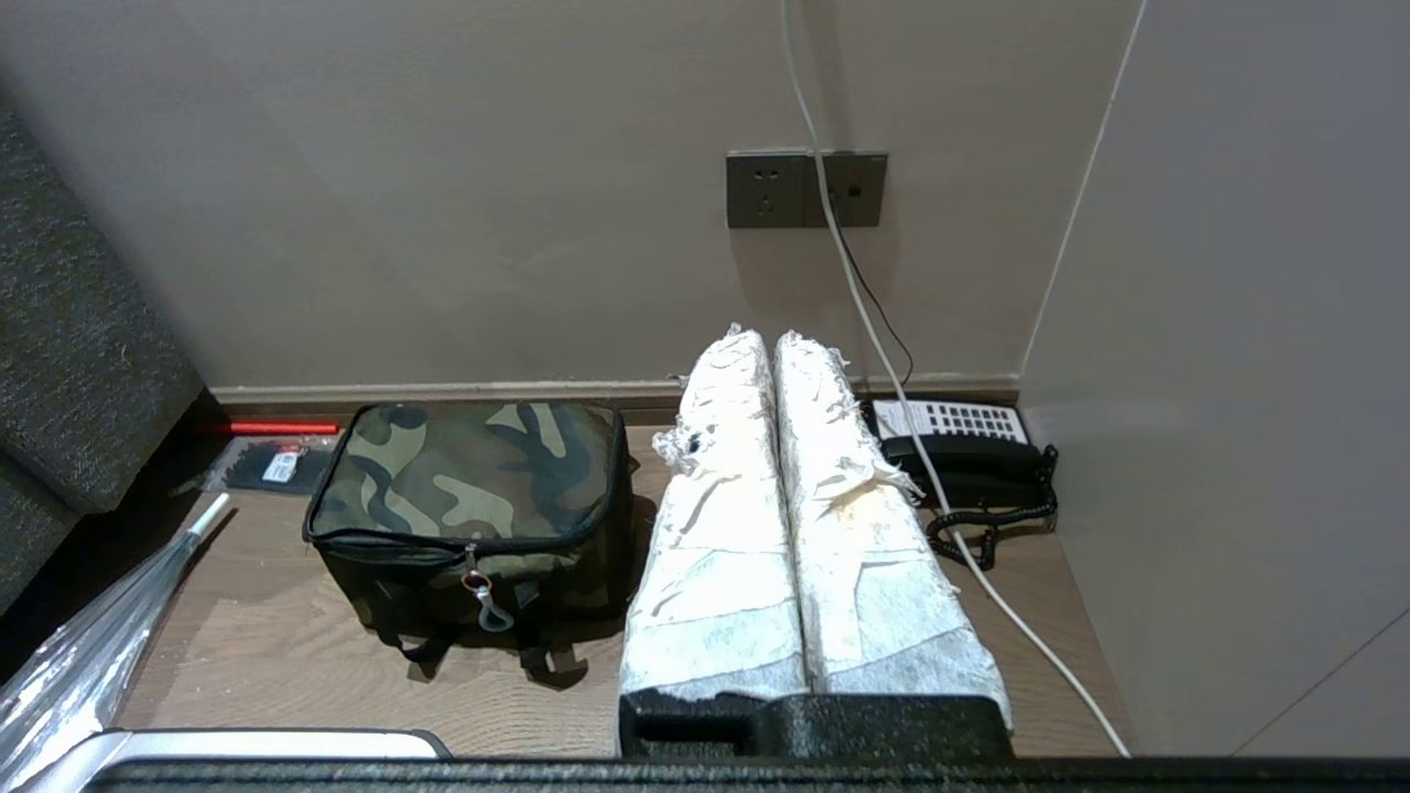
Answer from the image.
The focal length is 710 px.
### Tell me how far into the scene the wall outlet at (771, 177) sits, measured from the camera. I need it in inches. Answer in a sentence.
I'd say 31 in.

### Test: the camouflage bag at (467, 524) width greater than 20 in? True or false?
False

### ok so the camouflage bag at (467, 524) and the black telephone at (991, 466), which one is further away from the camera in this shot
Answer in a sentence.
I think the black telephone.

